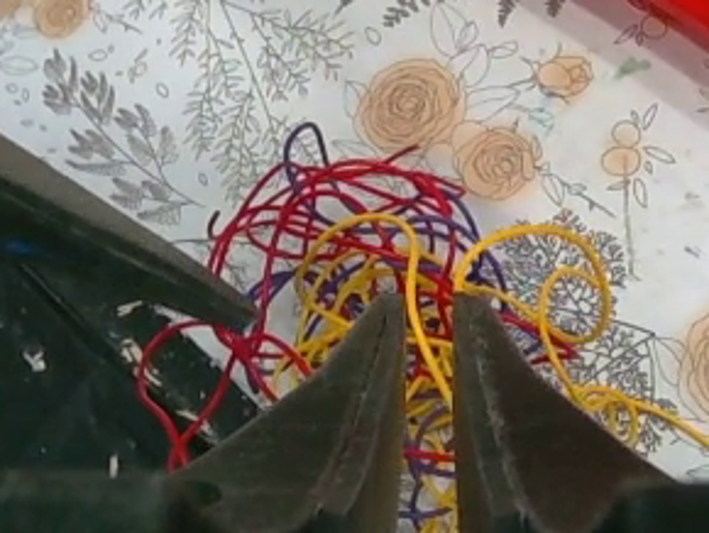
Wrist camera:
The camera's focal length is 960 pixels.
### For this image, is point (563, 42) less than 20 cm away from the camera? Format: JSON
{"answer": false}

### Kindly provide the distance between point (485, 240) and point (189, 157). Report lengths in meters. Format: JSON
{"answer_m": 0.127}

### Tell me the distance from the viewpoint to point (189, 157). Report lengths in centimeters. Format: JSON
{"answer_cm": 37.4}

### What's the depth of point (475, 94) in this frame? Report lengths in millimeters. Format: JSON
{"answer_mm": 339}

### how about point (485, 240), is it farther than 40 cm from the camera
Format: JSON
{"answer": false}

